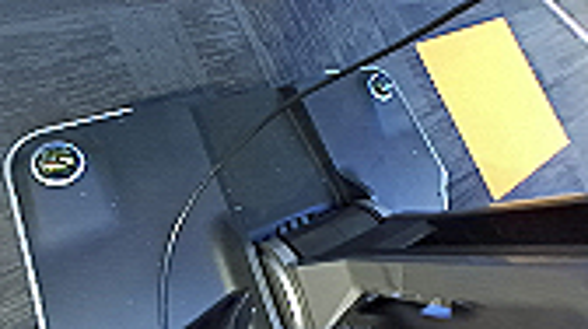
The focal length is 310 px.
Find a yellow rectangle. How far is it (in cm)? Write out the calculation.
Location: (481, 71)
Edges: (460, 33), (531, 170)
Size in pixels = √((531 − 460)² + (170 − 33)²) = 154 px
Physical size ≈ 65.2 cm
Distance from the camera = focal length × physical size ÷ size in pixels = 310 × 65.2 ÷ 154 = 131.2 cm
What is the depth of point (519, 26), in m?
1.506
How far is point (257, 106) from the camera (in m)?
0.524
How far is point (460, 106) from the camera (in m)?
1.187
